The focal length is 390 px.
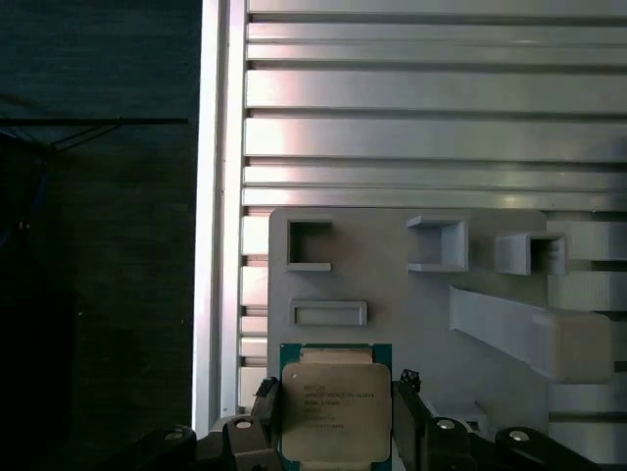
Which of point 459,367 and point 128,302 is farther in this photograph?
point 128,302

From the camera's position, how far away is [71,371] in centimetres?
113.4

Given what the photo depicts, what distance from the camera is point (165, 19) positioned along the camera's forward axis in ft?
3.827

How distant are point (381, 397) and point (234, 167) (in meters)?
0.220

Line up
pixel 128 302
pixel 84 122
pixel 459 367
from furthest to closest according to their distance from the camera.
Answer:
1. pixel 128 302
2. pixel 84 122
3. pixel 459 367

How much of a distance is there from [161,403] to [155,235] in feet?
1.618

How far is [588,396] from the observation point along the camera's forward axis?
0.303 metres

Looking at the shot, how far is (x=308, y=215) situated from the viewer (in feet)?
0.885

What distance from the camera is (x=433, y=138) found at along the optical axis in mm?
311

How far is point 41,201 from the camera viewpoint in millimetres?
1160

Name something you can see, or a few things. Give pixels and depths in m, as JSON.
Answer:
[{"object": "grey moulded fixture", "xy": [392, 295], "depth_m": 0.300}, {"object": "cpu", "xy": [336, 411], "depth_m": 0.152}]

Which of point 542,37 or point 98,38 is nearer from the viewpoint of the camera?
point 542,37

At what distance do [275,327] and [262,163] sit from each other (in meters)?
0.131

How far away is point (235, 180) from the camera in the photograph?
12.25 inches

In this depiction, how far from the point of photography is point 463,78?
1.023 feet

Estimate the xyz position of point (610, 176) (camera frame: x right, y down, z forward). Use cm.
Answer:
(23.9, -5.2, 30.8)

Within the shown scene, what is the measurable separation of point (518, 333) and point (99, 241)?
1.209 m

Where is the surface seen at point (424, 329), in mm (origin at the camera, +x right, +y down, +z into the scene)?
(87, 68, 299)
